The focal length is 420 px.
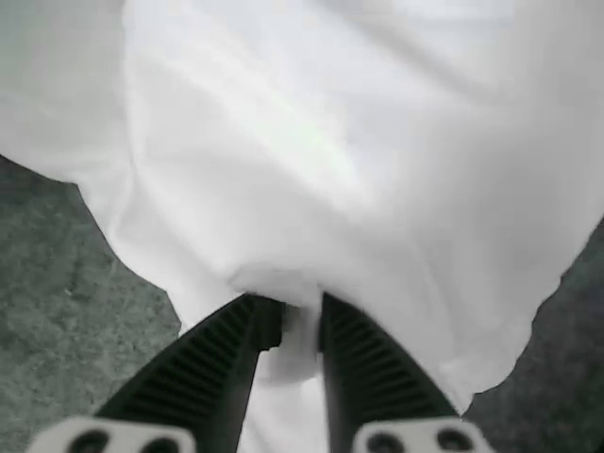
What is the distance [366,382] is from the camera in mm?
90

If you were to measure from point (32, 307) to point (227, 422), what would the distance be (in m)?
0.115

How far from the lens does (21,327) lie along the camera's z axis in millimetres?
161

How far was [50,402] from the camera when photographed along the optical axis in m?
0.172

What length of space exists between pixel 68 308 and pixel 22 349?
0.027 m

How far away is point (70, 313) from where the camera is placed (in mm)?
161

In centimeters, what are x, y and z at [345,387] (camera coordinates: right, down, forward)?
(0.7, 3.4, 8.9)

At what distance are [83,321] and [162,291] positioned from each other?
33mm

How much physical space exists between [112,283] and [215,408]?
94mm

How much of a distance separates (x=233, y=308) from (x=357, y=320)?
1.30 inches

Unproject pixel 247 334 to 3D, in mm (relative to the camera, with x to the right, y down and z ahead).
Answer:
(-16, 27, 106)

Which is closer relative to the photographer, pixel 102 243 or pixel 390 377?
pixel 390 377

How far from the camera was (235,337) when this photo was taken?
0.342 feet

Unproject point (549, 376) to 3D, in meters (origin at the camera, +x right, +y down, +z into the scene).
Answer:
(0.100, 0.062, 0.179)

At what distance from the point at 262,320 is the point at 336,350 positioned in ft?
0.077

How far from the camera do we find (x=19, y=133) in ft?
0.438

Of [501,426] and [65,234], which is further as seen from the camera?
[501,426]

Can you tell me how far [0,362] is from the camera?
166 mm

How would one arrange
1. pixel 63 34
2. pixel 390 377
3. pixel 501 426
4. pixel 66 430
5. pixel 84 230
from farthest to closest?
1. pixel 501 426
2. pixel 84 230
3. pixel 63 34
4. pixel 390 377
5. pixel 66 430

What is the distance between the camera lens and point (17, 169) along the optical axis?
0.144m

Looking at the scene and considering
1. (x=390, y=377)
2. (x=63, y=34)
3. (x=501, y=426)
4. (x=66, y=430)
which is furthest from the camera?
(x=501, y=426)

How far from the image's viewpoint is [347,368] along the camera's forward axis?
0.095 m

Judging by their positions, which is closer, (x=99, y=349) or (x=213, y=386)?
(x=213, y=386)
